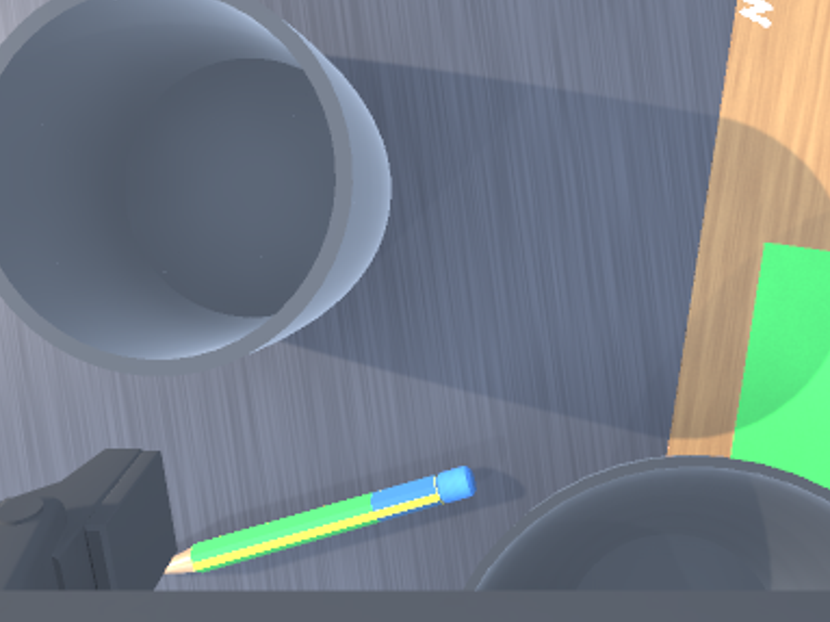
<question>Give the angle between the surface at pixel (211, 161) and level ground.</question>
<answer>about 0 degrees</answer>
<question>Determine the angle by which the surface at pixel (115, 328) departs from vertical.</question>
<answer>about 1 degree</answer>
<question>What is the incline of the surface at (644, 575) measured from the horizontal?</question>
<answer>about 0 degrees</answer>
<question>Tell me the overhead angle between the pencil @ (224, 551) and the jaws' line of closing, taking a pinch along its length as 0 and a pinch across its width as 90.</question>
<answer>about 16 degrees</answer>
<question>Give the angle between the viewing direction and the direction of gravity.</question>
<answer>about 10 degrees</answer>
